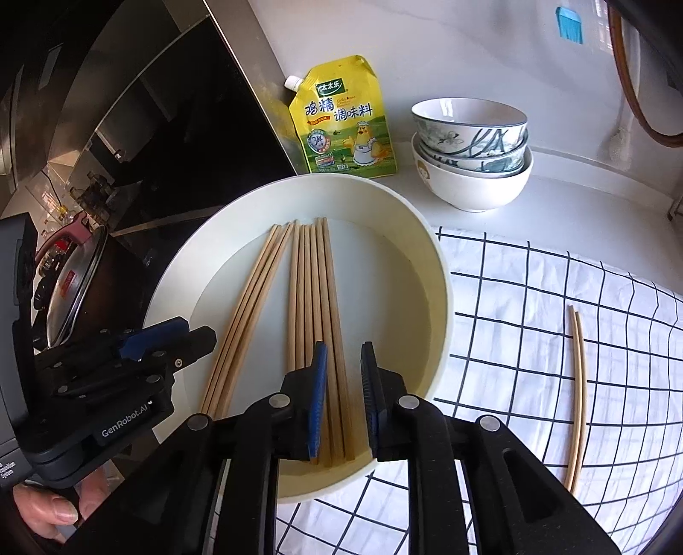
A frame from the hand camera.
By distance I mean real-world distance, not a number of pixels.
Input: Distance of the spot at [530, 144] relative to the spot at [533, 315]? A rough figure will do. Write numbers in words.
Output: Twenty-four centimetres.
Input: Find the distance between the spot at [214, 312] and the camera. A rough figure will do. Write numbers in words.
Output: Twenty-seven centimetres.
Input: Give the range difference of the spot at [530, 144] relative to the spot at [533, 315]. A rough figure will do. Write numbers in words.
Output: Five centimetres.
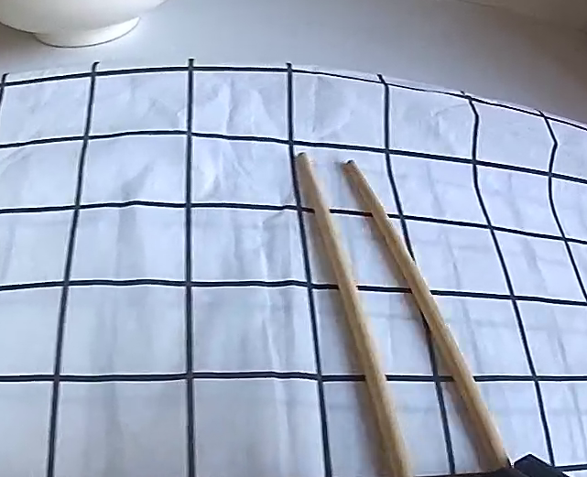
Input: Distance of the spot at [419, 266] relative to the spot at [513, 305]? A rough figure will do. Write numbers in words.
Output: Five centimetres.
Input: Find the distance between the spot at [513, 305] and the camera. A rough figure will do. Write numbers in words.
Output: Twenty-four centimetres.
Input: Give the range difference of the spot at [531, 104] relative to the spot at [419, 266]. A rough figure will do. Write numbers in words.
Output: Twelve centimetres.
